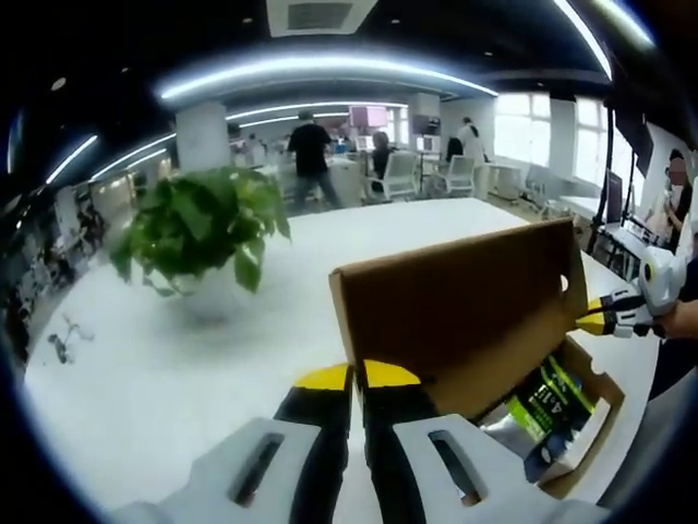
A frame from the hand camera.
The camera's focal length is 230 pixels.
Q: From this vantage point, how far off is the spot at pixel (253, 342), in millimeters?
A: Roughly 359 mm from the viewpoint.
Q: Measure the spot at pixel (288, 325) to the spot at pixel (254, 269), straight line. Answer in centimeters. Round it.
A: 13 cm
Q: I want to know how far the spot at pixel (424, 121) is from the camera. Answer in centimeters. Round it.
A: Close to 323 cm.
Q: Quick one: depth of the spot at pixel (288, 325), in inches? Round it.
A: It's roughly 16 in from the lens.
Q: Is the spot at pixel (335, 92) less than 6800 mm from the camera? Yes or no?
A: Yes
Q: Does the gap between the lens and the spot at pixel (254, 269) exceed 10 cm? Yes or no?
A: Yes
